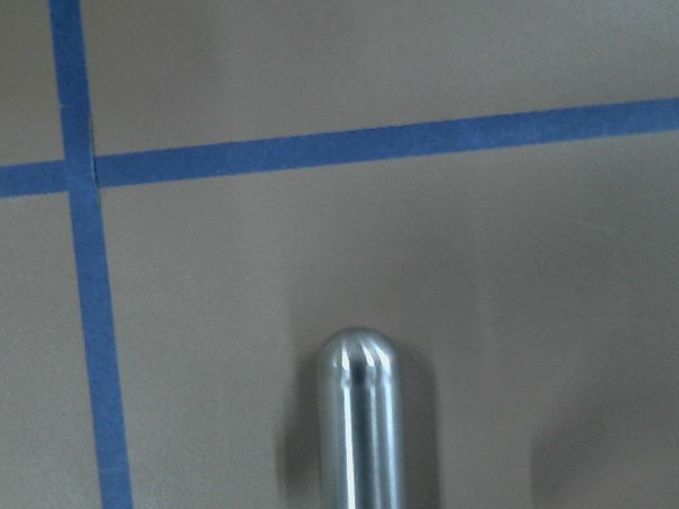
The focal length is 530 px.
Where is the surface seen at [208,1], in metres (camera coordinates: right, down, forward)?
(-0.040, -0.077, 0.159)

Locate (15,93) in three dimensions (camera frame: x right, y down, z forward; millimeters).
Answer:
(-100, -50, 162)

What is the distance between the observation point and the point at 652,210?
158 mm

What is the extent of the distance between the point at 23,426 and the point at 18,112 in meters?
0.099

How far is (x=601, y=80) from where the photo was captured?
157mm

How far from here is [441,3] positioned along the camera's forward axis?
0.517 feet

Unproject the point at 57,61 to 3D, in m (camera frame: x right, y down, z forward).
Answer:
(-0.087, -0.060, 0.161)

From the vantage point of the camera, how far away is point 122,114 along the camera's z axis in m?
0.161

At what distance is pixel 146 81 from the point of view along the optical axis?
0.160m

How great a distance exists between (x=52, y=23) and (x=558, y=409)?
195 millimetres

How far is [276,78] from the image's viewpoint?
160mm

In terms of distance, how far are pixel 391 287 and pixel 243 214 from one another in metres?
0.051

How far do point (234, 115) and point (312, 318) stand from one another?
67 mm

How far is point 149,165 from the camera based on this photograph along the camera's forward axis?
161 mm

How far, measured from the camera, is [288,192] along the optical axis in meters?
0.161

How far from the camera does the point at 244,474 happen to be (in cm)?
16.4

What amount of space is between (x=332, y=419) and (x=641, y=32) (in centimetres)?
14.5

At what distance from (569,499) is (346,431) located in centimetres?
7.6
